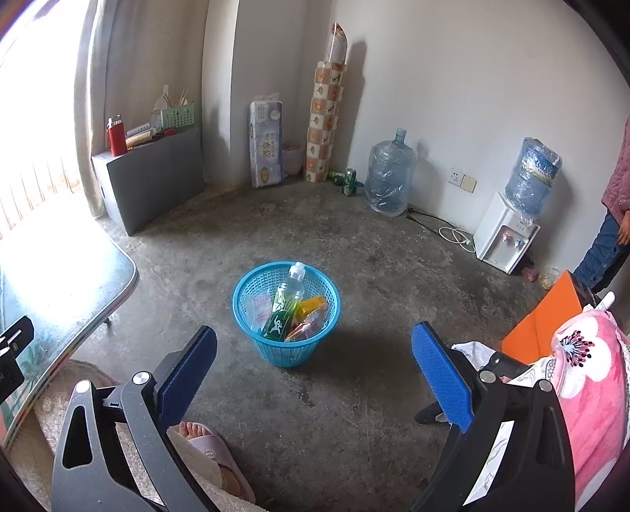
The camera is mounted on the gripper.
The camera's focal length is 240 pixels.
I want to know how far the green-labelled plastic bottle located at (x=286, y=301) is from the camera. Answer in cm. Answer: The green-labelled plastic bottle located at (x=286, y=301) sits about 57.8 centimeters away.
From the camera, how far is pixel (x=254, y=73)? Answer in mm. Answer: Close to 1022 millimeters.
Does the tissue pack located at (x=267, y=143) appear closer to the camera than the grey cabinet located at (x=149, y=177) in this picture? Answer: Nope.
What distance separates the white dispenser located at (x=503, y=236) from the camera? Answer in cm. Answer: 98.8 centimeters or so.
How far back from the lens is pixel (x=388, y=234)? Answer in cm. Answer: About 117.9 centimeters.
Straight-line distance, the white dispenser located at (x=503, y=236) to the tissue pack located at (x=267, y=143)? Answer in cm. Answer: Best guess: 139.5 centimeters.
